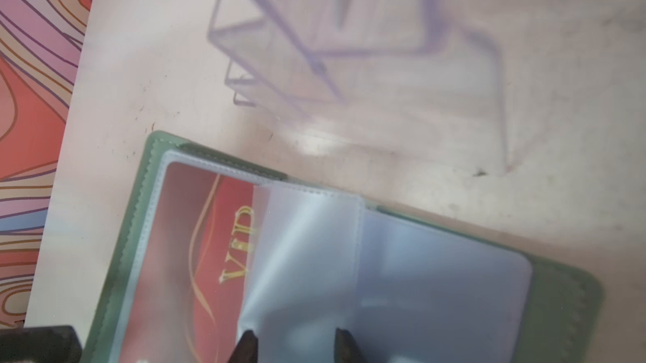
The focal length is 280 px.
With the red card as the reference, the card holder at column 555, row 326 lies to the right in the picture.
the depth move for the red card to reach the card holder at column 555, row 326, relative to the camera, is closer
